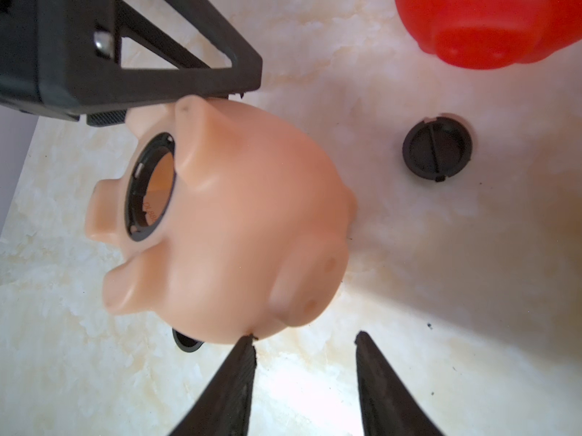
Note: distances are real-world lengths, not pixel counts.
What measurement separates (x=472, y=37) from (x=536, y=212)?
0.089 meters

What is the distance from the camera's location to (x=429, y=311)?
0.446 feet

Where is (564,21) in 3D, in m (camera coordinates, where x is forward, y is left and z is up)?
(0.083, -0.101, 0.068)

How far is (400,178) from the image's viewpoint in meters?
0.151

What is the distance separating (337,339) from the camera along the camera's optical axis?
15.6cm

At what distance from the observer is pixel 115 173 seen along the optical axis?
0.915 ft

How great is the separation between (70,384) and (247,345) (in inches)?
11.54

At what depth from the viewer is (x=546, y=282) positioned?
0.116 m

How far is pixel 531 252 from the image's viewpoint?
12.0 centimetres

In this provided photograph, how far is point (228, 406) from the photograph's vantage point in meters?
0.069

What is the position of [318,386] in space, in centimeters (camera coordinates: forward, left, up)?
(15.8, -1.8, -10.0)

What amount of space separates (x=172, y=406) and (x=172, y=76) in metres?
0.225

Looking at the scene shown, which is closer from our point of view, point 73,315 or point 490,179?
point 490,179

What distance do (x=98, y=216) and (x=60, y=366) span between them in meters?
0.266

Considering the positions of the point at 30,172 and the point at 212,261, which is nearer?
the point at 212,261

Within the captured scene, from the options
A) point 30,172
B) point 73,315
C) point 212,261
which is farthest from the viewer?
point 30,172

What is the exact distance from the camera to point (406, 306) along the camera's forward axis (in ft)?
0.464
